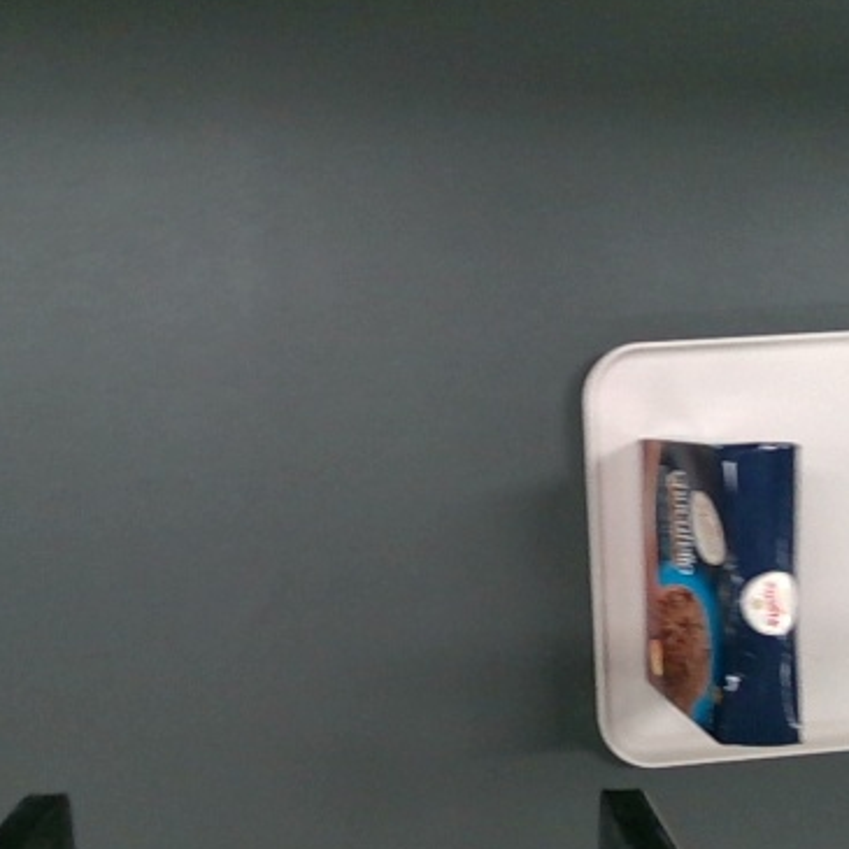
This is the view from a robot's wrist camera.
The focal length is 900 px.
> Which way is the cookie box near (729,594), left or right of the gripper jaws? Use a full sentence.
Relative to my fingers, the cookie box near (729,594) is on my right.
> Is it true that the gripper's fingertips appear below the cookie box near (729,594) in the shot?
Yes.
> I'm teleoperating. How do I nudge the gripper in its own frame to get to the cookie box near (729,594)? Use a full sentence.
The hand-frame displacement from the fingertips to the cookie box near (729,594) is 155 millimetres to the right, 23 millimetres down and 217 millimetres forward.
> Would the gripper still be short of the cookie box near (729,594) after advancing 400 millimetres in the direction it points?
No.
